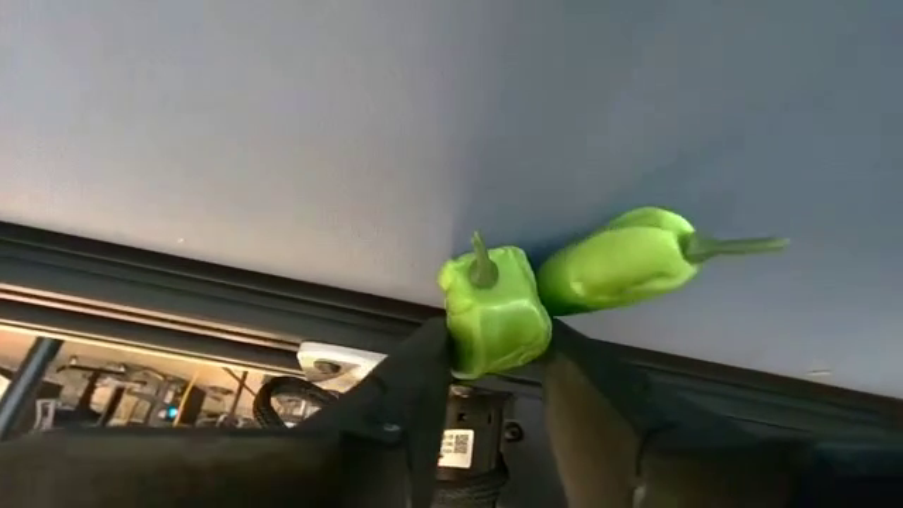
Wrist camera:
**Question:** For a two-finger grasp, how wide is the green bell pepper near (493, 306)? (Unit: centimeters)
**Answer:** 2.0 centimeters

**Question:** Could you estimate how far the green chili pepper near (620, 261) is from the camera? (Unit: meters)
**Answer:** 0.091 meters

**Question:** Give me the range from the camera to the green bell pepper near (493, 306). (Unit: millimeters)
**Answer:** 91 millimeters

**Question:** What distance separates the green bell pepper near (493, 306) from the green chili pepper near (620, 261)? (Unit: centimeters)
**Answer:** 2.7 centimeters

